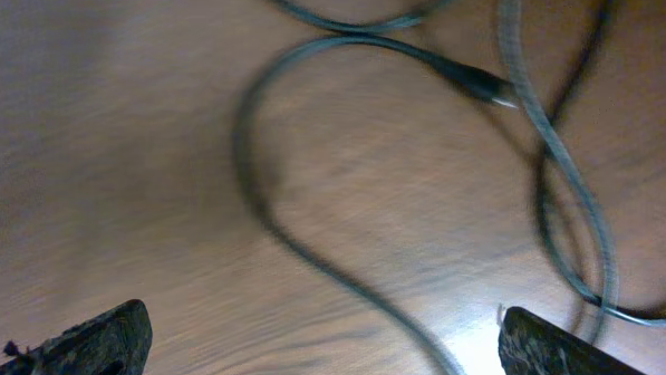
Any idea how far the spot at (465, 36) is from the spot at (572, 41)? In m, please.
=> They're about 0.068 m apart.
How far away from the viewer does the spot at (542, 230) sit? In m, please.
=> Maybe 0.210 m.
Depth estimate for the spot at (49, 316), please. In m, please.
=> Around 0.191 m.
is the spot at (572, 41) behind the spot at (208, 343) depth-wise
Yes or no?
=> yes
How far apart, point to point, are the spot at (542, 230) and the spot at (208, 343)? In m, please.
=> 0.198 m
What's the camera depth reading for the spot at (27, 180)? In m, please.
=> 0.200 m.
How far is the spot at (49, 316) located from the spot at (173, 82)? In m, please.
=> About 0.146 m, straight-line.
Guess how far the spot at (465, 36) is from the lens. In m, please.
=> I'd estimate 0.224 m.
